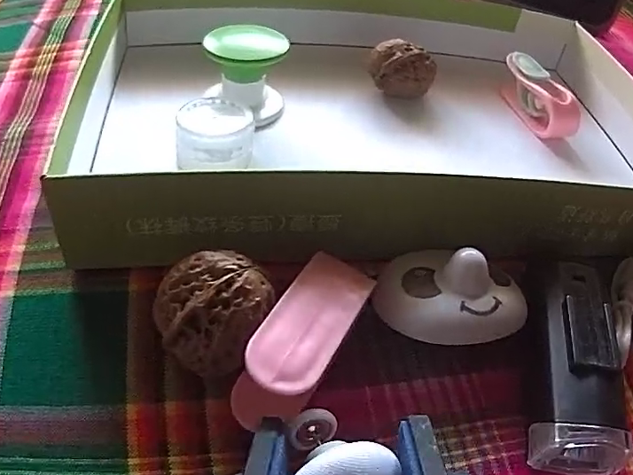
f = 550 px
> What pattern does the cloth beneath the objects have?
The cloth has a multicoloured plaid pattern.
> What is the true length of the pink clip at (x=307, y=335), not its size in pixels (inches)? Roughly is fine. Digits only.
2
> The pink clip at (x=307, y=335) less wide than 2 inches? True or false?
True.
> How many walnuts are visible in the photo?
Two walnuts.
> Is it the white smiley disc at (x=453, y=299) or the pink bottle at (x=542, y=105) that's closer to the camera?
white smiley disc
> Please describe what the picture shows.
The picture shows a shallow green box with a white interior holding several small items, with further objects, including a pink item and a white piece bearing a smiling face, lying in front of it on a colourful cloth near the gripper.
